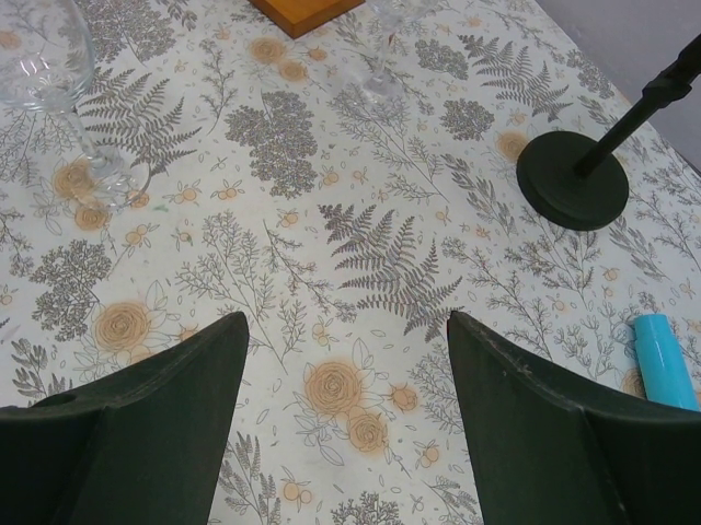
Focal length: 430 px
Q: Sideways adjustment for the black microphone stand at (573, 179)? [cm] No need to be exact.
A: Right by 22 cm
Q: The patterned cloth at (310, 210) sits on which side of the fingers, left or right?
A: Left
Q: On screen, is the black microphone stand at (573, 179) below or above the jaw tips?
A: Above
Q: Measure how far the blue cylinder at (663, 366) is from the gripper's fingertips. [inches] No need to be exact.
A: 13 in
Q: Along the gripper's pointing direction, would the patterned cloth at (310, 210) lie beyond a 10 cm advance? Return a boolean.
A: True
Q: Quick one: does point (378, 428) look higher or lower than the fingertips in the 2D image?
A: Lower
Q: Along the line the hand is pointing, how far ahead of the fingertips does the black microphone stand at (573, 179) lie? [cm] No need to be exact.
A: 26 cm
